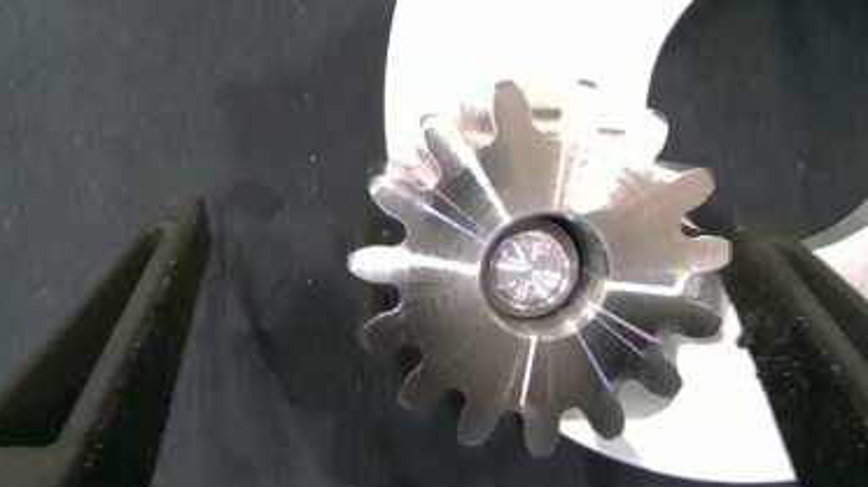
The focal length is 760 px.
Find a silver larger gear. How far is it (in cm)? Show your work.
Position in the image: (549, 264)
Endpoints: (401, 244), (716, 310)
Apparent size = sqrt((716 - 401)^2 + (310 - 244)^2) = 322 px
True size: about 4.4 cm
Depth = focal length * true size / apparent size = 760 * 4.4 / 322 = 10.4 cm
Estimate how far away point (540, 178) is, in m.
0.099
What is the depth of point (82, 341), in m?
0.092
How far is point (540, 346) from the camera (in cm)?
10.2
